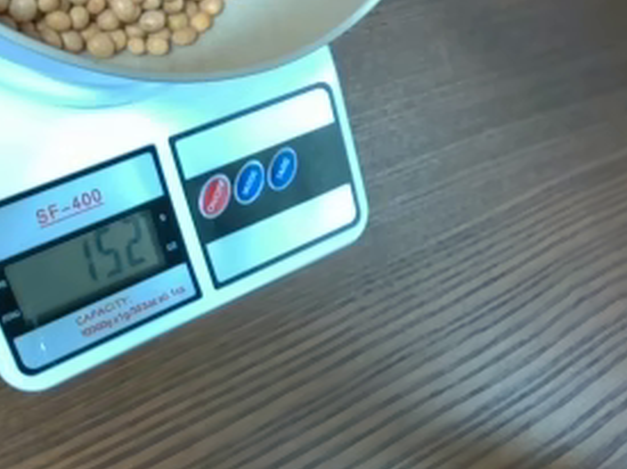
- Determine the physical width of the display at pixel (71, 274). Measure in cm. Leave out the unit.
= 2
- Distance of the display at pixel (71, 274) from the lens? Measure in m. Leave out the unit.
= 0.24
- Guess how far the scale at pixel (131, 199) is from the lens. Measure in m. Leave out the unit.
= 0.24
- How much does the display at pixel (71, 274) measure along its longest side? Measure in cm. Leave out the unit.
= 5
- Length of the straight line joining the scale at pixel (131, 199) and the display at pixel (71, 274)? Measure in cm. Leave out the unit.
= 3
